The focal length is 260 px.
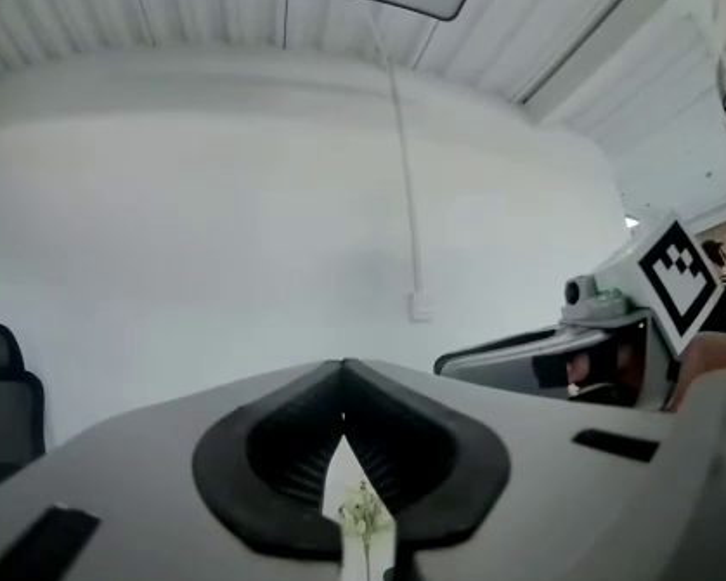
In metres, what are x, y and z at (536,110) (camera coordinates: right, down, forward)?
(1.118, -1.066, 1.232)

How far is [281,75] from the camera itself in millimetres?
881

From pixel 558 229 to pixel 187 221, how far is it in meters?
1.721

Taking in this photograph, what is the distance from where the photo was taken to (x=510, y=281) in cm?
106.6

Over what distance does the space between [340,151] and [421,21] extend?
2.538 feet

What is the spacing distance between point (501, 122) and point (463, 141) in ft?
1.333

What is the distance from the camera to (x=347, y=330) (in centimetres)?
85.0

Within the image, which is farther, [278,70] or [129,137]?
[278,70]

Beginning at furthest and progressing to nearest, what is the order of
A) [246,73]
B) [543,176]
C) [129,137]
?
[543,176] > [246,73] > [129,137]

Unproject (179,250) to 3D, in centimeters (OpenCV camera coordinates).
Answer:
(-59.1, -11.0, 72.1)

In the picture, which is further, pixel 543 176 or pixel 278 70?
pixel 543 176

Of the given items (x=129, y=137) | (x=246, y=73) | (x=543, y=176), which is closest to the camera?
(x=129, y=137)

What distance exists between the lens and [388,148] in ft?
3.210

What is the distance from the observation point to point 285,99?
87.2 cm

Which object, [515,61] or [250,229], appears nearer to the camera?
[250,229]

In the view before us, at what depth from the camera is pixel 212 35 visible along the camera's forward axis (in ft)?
2.452

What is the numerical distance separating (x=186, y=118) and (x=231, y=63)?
380 mm

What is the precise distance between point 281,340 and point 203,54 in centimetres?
133.8

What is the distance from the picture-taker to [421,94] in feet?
3.540

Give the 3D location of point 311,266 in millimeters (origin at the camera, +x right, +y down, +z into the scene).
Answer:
(-169, -77, 839)

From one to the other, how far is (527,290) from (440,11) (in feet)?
3.752

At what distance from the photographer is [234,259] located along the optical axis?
2.531 feet

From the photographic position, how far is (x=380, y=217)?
0.928m
